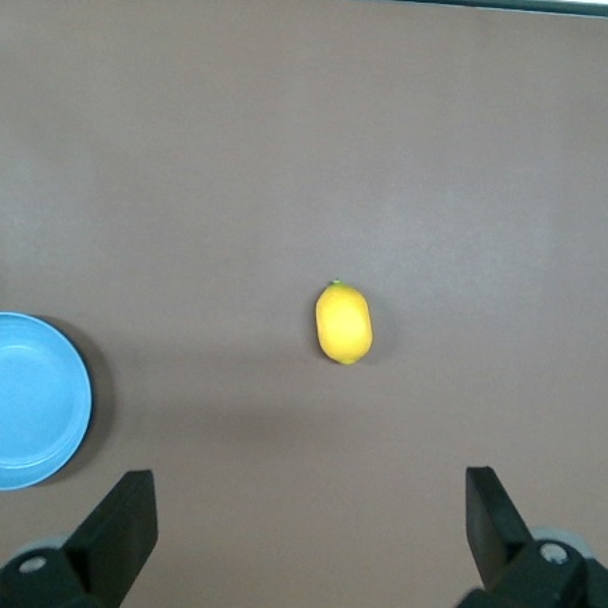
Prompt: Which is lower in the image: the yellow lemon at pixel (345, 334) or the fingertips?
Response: In the image, the fingertips appear lower than the yellow lemon at pixel (345, 334).

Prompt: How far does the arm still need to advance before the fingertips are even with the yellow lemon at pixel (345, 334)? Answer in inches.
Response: 15.1 in forward.

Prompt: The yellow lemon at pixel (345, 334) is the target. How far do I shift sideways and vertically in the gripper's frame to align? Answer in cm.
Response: You'd move 1.3 cm to the right and 3.9 cm down.

